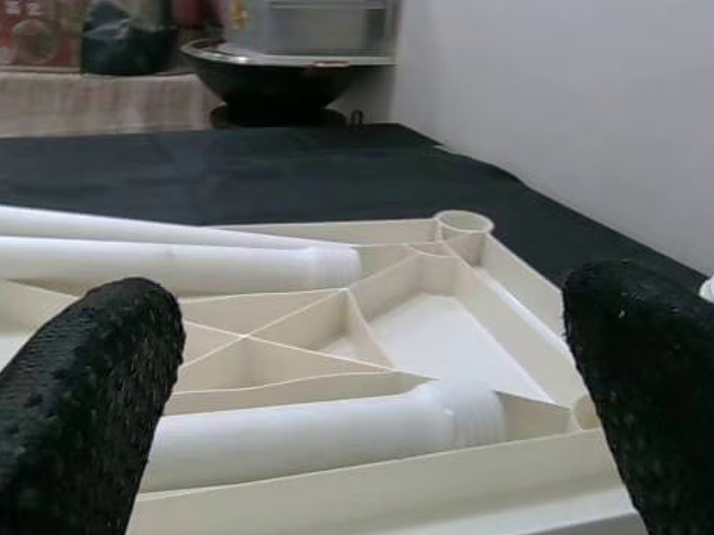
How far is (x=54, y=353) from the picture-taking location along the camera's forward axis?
7.0 cm

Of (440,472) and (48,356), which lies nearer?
(48,356)

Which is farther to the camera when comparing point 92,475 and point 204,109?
point 204,109

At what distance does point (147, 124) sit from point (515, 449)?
1001 mm

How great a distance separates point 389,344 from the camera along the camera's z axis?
403mm

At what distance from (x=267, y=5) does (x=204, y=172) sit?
0.336 m

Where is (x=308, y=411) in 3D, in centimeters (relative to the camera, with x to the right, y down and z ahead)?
(-2.1, 6.1, 26.8)

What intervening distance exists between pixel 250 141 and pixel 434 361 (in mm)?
534

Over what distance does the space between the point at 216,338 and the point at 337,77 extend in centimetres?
71.2

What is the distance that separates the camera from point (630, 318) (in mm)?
83

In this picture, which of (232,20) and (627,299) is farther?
(232,20)

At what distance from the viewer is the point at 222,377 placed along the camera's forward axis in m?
0.313

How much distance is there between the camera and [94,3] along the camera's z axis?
1.028 meters

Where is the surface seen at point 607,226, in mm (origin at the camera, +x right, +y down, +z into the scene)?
(262, -44, 670)

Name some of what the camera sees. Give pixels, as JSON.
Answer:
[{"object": "bowl", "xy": [279, 82]}]

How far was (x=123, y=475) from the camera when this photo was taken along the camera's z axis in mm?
77

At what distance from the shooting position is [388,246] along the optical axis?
465 mm

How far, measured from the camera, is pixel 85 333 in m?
0.074
